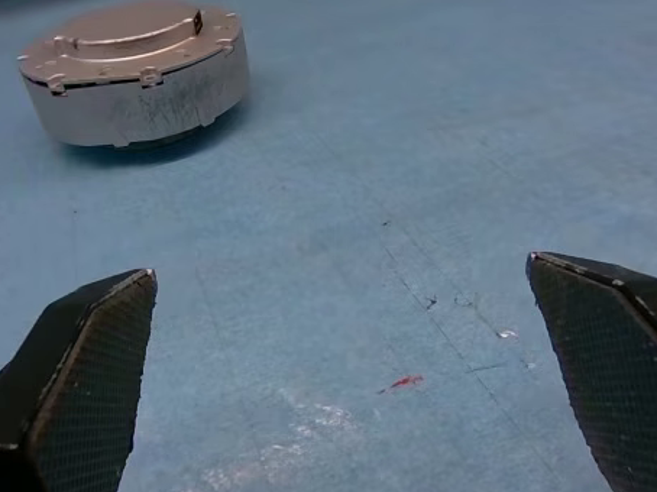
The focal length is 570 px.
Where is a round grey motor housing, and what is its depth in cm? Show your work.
Location: (138, 73)
Opposite edges: (31, 95), (245, 52)
Size in the image = √((245 − 31)² + (95 − 52)²) = 218 px
Actual size ≈ 8.7 cm
Distance = focal length × actual size / size in the image = 570 × 8.7 / 218 = 22.7 cm
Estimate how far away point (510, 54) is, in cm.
28.4
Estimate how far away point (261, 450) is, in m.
0.126
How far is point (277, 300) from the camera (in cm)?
16.2
